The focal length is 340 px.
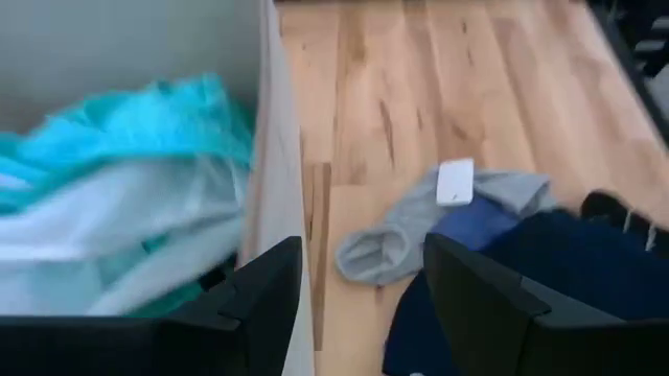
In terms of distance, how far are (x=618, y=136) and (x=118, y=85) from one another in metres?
0.522

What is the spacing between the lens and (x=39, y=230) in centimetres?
19.2

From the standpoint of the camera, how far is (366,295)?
12.41 inches

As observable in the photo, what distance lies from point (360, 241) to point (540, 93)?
303 millimetres

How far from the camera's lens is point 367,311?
0.307 meters

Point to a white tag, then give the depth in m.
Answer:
(455, 183), 0.337 m

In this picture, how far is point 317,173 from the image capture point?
15.19 inches

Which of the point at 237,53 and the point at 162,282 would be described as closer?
the point at 162,282

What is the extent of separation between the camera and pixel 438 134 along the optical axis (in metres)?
0.400

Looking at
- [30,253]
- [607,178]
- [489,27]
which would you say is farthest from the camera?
[489,27]

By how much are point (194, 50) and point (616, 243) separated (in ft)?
1.230

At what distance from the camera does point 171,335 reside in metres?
0.036

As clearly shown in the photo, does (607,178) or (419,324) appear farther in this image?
(607,178)

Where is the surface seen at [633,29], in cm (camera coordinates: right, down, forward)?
(50.7, -27.7, 57.3)

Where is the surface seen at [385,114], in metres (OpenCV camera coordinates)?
(0.060, -0.096, 0.421)

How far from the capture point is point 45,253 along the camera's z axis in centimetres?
19.1

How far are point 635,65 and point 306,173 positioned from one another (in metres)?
0.443

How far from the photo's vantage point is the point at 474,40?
47.8cm
